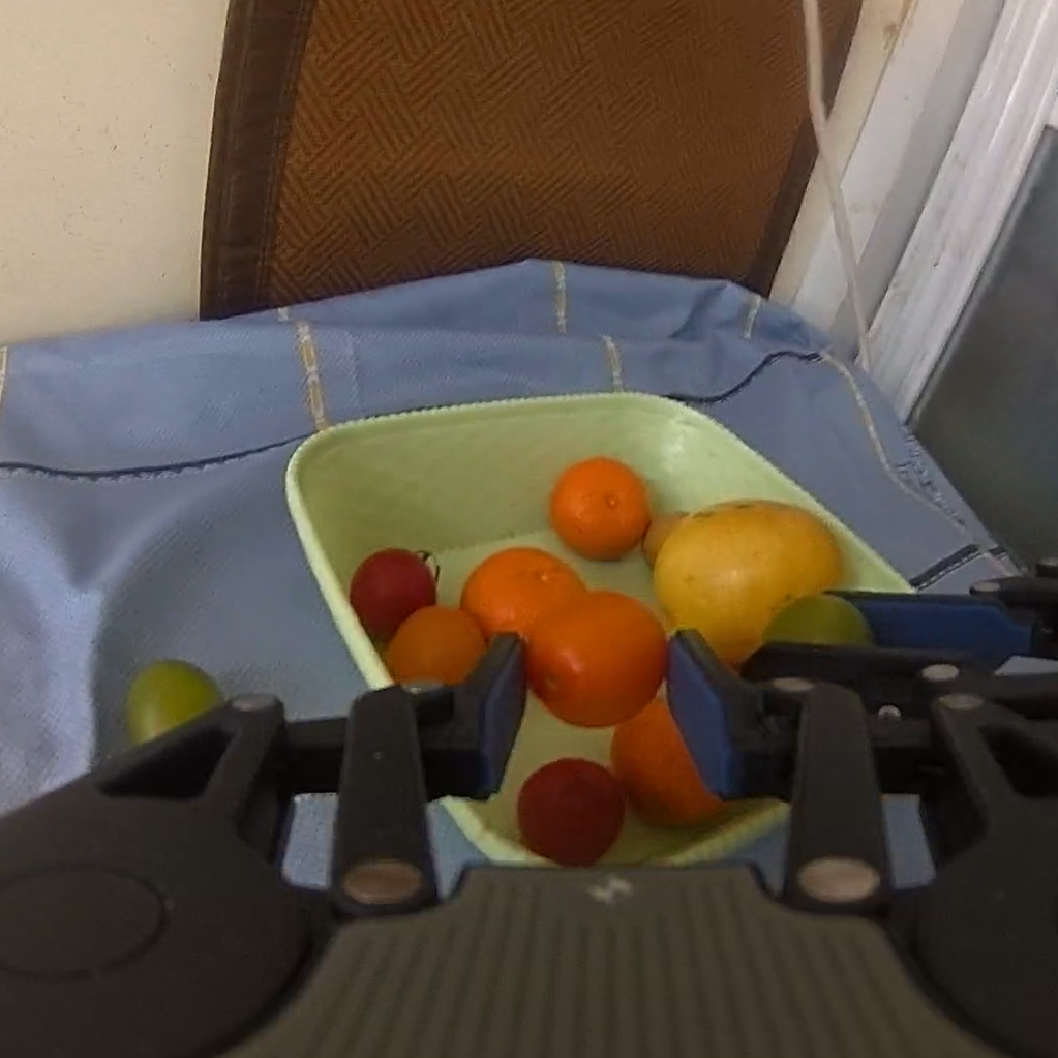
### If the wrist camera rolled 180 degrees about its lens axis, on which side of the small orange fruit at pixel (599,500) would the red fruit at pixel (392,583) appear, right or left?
right

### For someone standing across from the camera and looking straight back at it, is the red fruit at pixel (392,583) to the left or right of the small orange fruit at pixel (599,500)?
right

